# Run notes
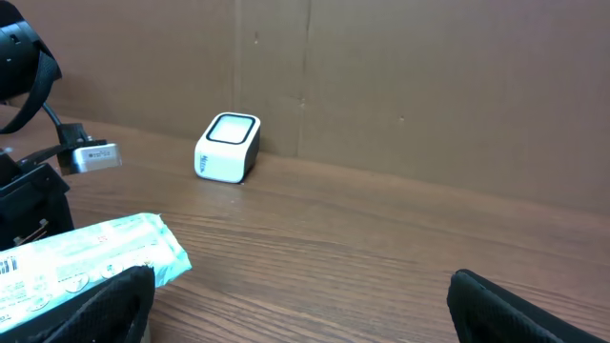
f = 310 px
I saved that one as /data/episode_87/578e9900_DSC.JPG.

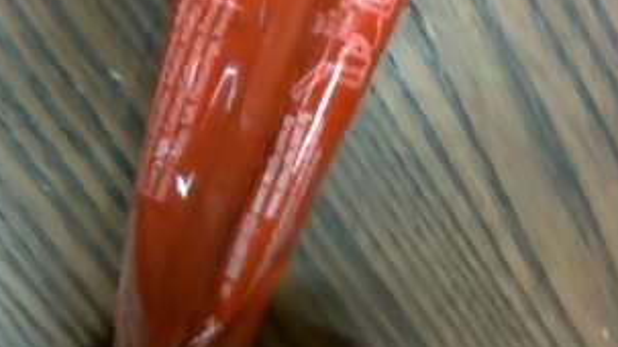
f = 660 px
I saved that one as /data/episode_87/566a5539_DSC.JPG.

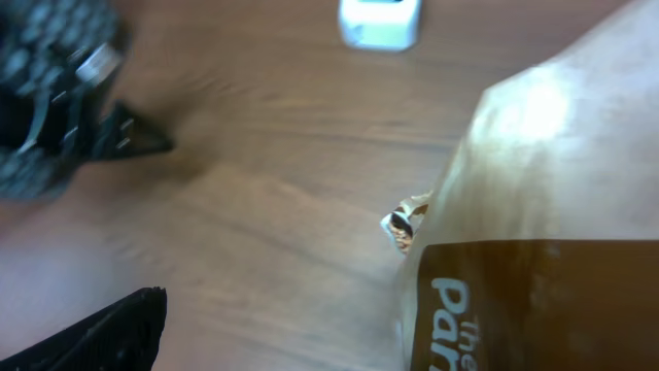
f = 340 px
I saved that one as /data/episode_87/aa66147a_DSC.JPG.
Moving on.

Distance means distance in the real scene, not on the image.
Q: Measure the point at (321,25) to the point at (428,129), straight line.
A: about 227 millimetres
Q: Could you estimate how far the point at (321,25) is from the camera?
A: about 489 millimetres
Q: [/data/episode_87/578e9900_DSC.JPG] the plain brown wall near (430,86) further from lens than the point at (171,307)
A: yep
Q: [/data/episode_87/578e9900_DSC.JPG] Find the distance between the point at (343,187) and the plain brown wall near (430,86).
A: about 232 millimetres
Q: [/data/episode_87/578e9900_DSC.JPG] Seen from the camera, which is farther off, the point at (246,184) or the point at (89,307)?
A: the point at (246,184)
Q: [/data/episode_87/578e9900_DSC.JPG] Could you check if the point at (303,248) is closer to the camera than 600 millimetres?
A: yep
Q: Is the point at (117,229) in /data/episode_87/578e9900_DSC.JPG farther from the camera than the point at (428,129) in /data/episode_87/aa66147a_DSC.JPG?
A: nope
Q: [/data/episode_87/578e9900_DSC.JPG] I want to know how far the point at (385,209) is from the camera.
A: about 496 millimetres
